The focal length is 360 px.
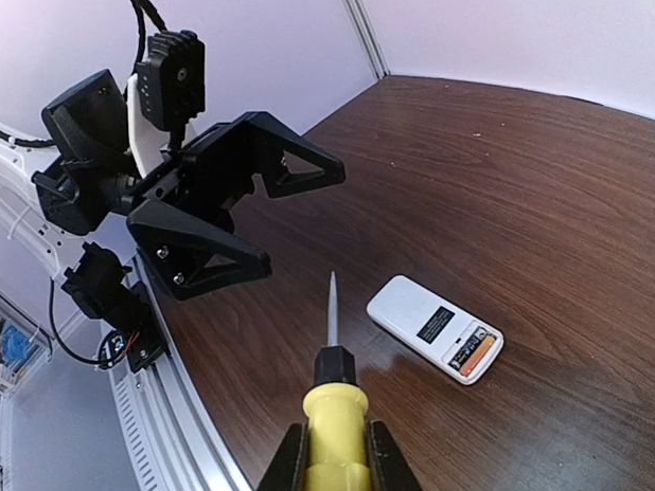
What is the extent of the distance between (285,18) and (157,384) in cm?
72.9

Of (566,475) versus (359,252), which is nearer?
(566,475)

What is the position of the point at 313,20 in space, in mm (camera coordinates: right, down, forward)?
(-34, -510, 706)

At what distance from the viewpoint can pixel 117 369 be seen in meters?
0.461

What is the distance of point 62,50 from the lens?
17.13 inches

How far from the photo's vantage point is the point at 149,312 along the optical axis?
0.509 meters

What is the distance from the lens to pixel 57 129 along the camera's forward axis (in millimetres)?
207

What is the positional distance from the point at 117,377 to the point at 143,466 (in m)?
0.170

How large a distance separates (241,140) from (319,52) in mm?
632

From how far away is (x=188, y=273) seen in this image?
20.1 centimetres

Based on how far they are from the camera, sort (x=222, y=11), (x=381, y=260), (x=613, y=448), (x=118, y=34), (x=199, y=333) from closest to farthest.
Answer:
(x=613, y=448) → (x=381, y=260) → (x=199, y=333) → (x=118, y=34) → (x=222, y=11)

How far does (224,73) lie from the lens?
0.640 metres

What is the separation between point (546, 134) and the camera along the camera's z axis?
17.36 inches

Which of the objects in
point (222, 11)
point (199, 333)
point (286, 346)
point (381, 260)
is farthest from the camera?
point (222, 11)

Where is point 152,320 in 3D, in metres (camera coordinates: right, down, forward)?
(-0.265, 0.112, 0.491)

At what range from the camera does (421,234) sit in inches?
16.25

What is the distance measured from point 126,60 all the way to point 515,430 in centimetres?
75.2

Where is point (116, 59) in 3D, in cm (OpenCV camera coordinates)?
(-37.7, -33.0, 50.4)

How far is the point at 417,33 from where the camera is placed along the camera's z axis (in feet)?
2.239

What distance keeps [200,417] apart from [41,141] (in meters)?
0.340

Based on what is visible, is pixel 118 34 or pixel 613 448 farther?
pixel 118 34

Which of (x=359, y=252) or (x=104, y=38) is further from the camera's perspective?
(x=104, y=38)

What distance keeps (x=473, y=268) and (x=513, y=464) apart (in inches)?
7.81
